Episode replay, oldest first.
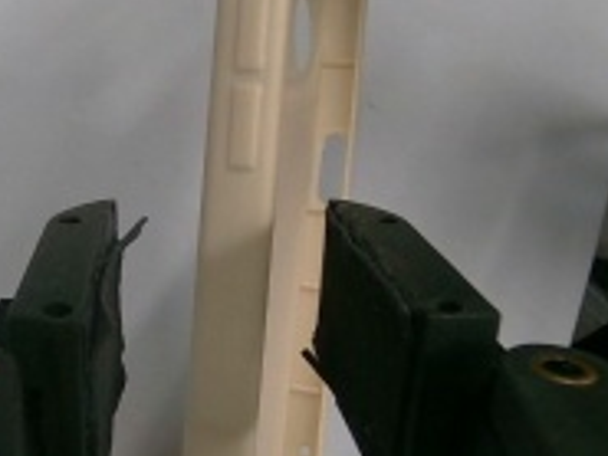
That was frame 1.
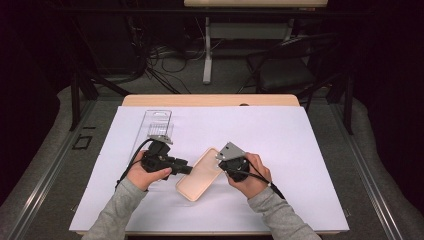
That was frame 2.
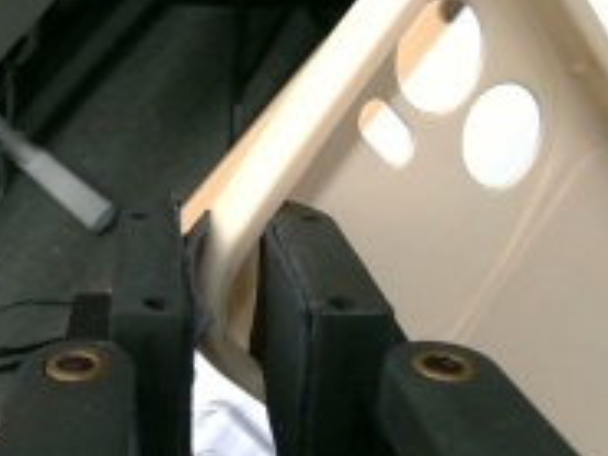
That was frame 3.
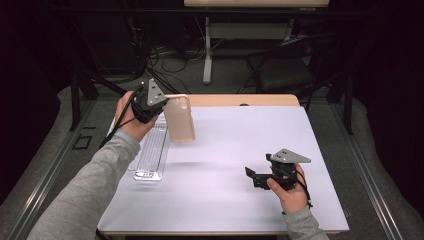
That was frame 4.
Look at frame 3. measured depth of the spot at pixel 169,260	93 millimetres.
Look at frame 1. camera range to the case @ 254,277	94 millimetres.
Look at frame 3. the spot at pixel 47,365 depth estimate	72 millimetres.
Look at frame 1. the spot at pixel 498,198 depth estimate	319 millimetres.
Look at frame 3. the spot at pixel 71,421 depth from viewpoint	63 millimetres.
